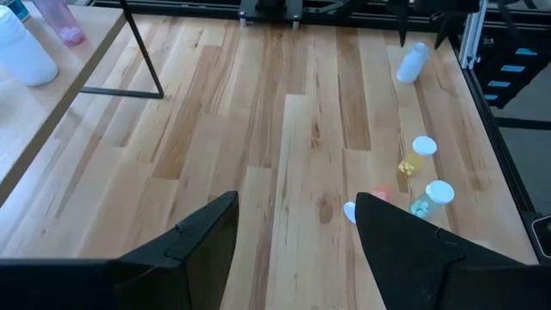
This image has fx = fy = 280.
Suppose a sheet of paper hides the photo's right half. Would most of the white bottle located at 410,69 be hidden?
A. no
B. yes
B
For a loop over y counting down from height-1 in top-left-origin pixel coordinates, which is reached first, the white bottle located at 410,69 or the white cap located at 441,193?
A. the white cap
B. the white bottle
A
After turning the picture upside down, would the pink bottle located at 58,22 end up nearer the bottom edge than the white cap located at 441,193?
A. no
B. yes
B
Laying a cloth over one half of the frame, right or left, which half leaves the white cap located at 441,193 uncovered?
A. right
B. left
B
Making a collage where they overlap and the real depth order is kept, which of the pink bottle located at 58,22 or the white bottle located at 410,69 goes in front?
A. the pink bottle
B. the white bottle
A
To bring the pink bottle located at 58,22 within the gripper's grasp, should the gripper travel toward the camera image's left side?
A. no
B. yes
B
